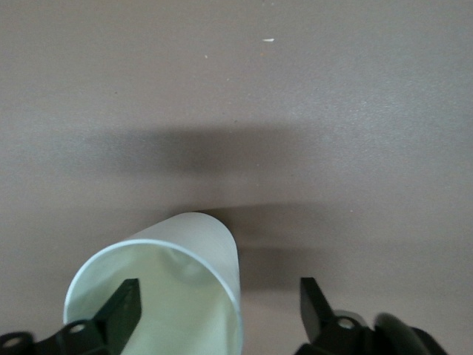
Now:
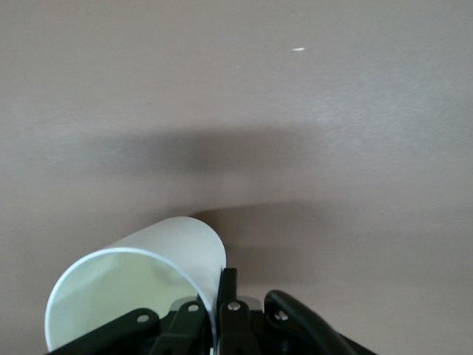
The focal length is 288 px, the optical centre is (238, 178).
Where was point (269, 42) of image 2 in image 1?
[239, 32]
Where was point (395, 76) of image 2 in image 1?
[367, 71]
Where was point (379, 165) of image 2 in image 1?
[349, 164]
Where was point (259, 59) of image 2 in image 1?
[228, 48]
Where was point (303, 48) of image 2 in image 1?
[274, 39]
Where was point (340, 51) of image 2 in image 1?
[312, 43]
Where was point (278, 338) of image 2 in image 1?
on the gripper
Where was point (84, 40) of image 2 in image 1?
[47, 22]
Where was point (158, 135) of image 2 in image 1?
[122, 125]
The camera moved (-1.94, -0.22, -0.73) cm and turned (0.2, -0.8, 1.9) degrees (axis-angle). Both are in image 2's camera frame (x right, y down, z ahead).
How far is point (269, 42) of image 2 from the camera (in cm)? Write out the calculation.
In image 1: (239, 32)
Lens distortion: small
Corrected for the turn = (239, 32) rotated by (-0.2, 0.8, -1.9) degrees = (238, 33)
Shift in x = 238 - 269 = -31 px
Pixels from centre = 238 - 238 = 0 px
Depth = (focal length · move right - pixels from centre · move ahead) / shift = (288 · (-1.94) - 0 · (-0.73)) / (-31) = (-558.72 - 0) / (-31) = -558.72 / (-31) = 18.0 cm
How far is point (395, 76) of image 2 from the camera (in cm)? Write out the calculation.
In image 1: (367, 71)
Lens distortion: small
Corrected for the turn = (367, 71) rotated by (-0.2, 0.8, -1.9) degrees = (368, 67)
Shift in x = 368 - 395 = -27 px
Pixels from centre = 368 - 238 = 130 px
Depth = (focal length · move right - pixels from centre · move ahead) / shift = (288 · (-1.94) - 130 · (-0.73)) / (-27) = (-558.72 - (-94.9)) / (-27) = -463.82 / (-27) = 17.2 cm
